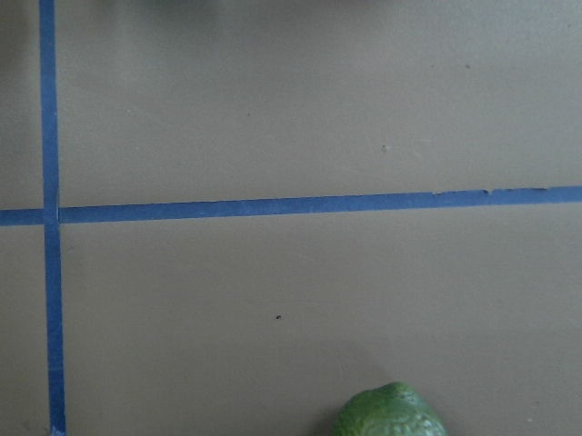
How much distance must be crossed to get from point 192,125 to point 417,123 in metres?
0.138

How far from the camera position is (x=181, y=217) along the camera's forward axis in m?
0.259

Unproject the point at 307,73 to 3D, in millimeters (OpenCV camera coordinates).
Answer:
(10, -91, 260)

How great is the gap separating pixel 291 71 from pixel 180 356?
0.187 m

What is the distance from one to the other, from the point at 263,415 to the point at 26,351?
0.150 meters

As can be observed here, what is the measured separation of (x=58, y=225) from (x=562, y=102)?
0.318 m

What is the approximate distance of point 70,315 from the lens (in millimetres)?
259

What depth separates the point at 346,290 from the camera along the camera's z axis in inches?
10.11

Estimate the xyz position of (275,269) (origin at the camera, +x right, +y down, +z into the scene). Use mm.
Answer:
(-9, 30, 258)

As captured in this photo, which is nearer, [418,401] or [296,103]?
[418,401]

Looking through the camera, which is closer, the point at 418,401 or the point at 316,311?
the point at 418,401

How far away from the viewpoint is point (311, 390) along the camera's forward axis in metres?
0.256

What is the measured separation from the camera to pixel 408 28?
26.0cm

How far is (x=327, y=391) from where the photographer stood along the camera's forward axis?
0.255 meters

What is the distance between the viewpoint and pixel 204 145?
260 millimetres

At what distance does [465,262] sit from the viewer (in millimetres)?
256

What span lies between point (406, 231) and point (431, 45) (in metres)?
0.115

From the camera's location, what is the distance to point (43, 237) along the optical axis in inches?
10.25

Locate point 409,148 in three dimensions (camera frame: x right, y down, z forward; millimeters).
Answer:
(72, -44, 258)
